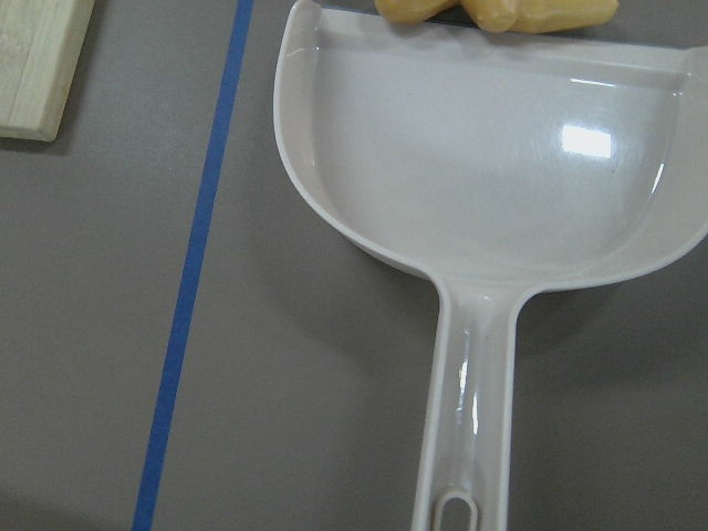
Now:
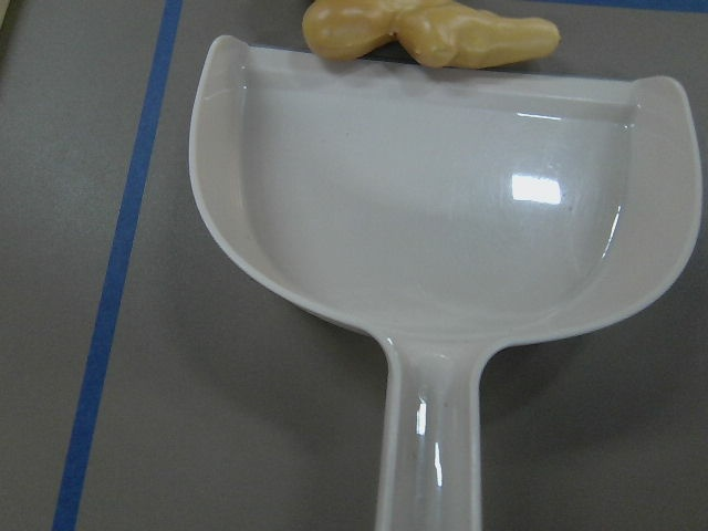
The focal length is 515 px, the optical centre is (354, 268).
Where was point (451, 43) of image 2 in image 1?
[512, 10]
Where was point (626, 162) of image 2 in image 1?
[672, 128]
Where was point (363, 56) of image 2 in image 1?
[427, 20]
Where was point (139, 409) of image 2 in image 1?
[223, 329]
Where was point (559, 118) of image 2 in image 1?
[610, 85]
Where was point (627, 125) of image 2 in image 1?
[676, 92]
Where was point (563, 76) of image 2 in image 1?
[618, 43]
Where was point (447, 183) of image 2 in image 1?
[499, 142]
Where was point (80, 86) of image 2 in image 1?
[169, 43]
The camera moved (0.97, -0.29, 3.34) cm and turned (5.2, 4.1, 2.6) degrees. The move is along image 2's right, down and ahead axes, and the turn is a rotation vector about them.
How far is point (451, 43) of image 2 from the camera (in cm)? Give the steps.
In image 1: (512, 10)
Lens distortion: small
With the camera's turn undone = (512, 10) rotated by (-5.2, -4.1, -2.6) degrees = (457, 64)
Shift in y = 64 - 43 = 21 px
Pixels from centre = 64 - 268 = -204 px
Depth = (focal length * move down - pixels from centre * move ahead) / shift = (515 * (-0.29) - (-204) * 3.34) / 21 = (-149.35 - (-681.36)) / 21 = 532.01 / 21 = 25.3 cm
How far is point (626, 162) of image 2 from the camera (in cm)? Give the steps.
In image 1: (672, 128)
Lens distortion: small
With the camera's turn undone = (672, 128) rotated by (-5.2, -4.1, -2.6) degrees = (612, 169)
Shift in x = 612 - 626 = -14 px
Pixels from centre = 612 - 354 = 258 px
Depth = (focal length * move right - pixels from centre * move ahead) / shift = (515 * 0.97 - 258 * 3.34) / (-14) = (499.55 - 861.72) / (-14) = -362.17 / (-14) = 25.9 cm
